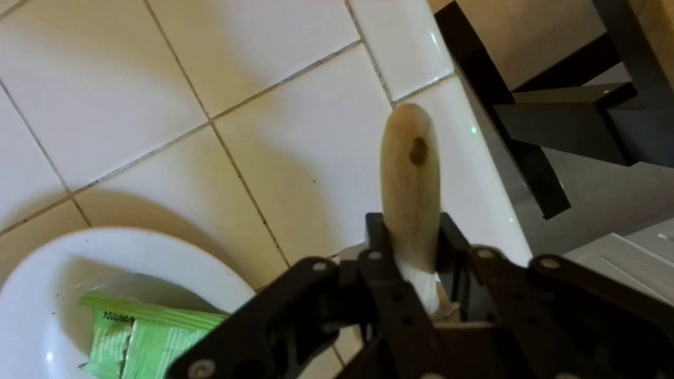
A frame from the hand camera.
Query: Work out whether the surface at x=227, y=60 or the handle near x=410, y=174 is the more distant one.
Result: surface at x=227, y=60
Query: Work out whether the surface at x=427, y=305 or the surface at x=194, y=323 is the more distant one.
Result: surface at x=194, y=323
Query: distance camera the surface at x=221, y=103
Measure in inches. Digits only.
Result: 9.5
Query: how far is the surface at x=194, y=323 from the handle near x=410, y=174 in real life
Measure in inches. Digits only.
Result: 6.7
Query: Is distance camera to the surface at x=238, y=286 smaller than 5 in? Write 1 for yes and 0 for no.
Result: 0
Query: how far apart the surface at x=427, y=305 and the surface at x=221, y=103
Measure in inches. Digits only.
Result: 6.7
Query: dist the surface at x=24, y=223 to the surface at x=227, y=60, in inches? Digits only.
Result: 7.4
